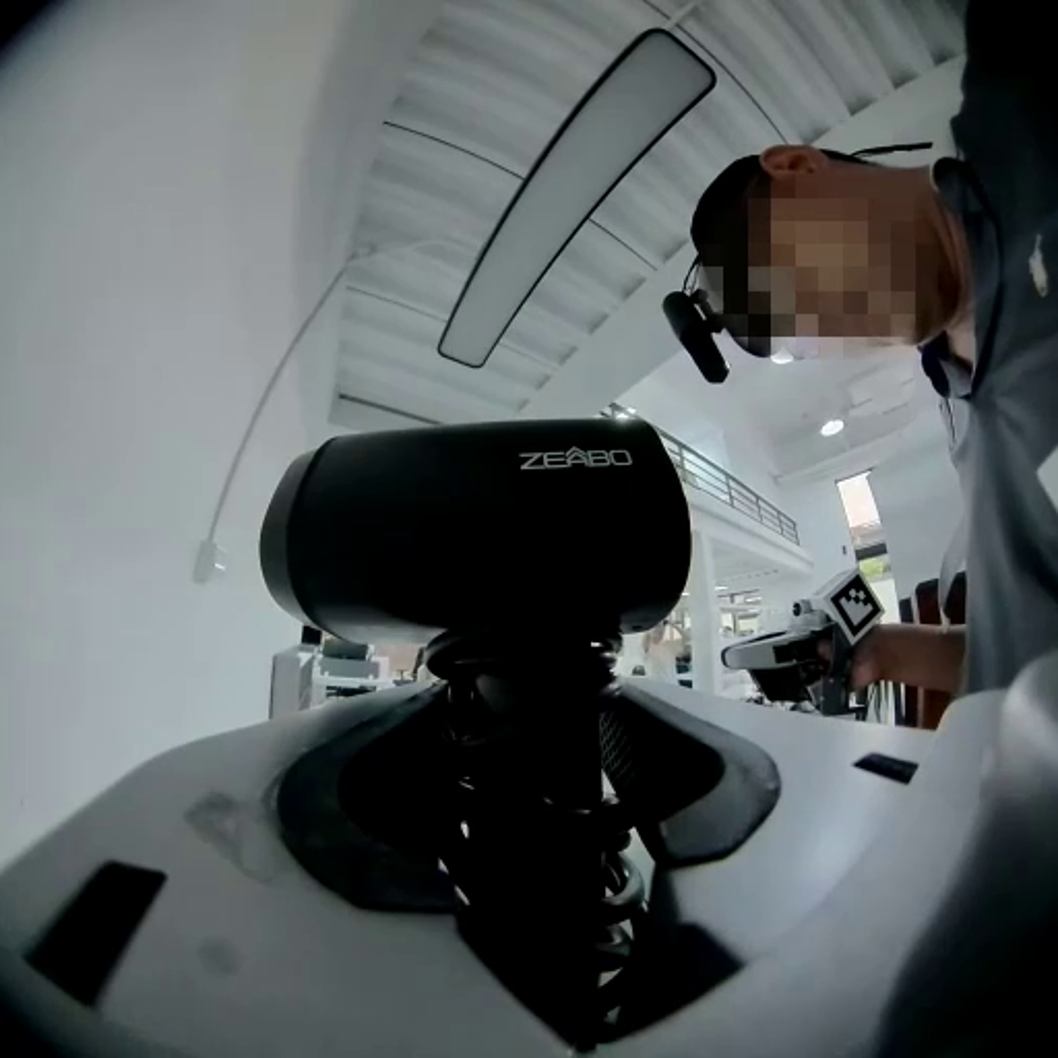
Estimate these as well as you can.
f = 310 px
The barrel width? Reply in plain English. The barrel: about 2.6in.
